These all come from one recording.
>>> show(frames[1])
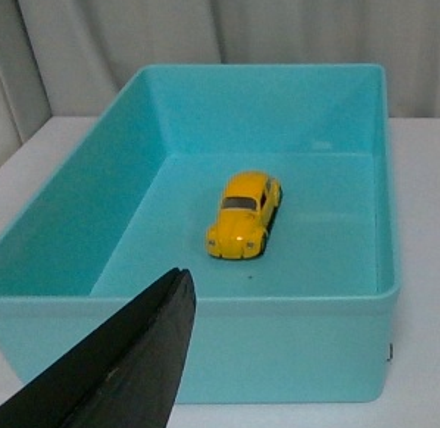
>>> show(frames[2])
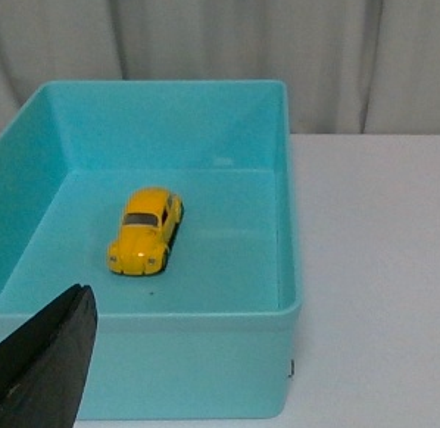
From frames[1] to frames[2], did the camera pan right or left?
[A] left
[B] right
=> [B]
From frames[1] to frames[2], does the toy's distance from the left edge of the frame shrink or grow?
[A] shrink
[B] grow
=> [A]
